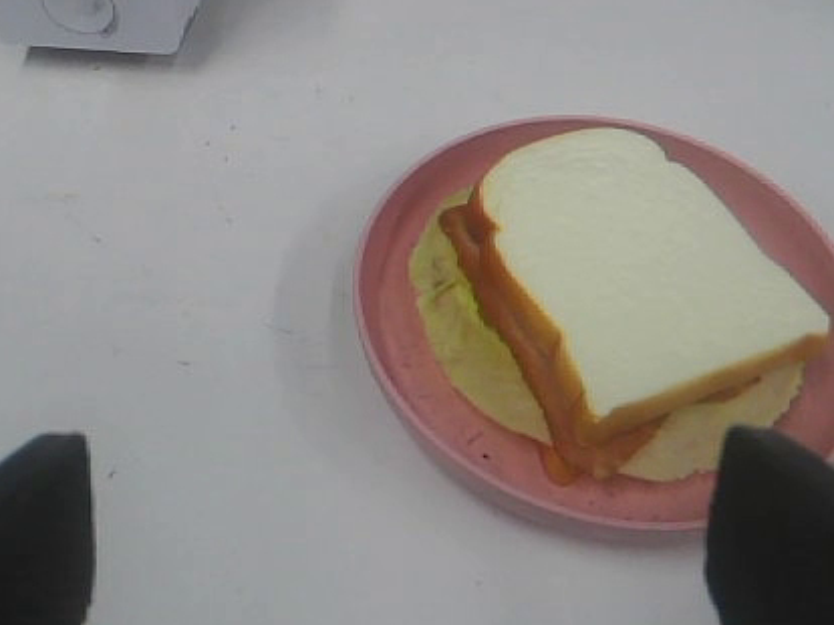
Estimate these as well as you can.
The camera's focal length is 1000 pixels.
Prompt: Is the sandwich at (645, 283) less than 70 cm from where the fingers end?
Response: Yes.

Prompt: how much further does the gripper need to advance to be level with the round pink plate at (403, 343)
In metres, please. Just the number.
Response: 0.267

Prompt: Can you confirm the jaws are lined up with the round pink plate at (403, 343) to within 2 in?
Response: No.

